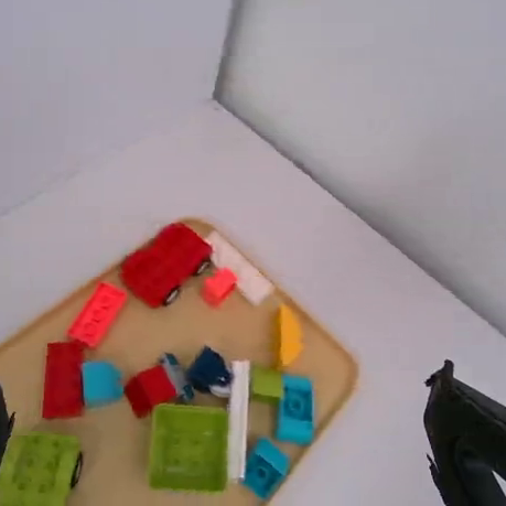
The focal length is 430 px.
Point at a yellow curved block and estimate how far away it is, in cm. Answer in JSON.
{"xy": [290, 330], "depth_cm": 43.4}
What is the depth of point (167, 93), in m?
0.553
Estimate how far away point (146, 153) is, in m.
0.570
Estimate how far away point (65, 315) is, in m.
0.429
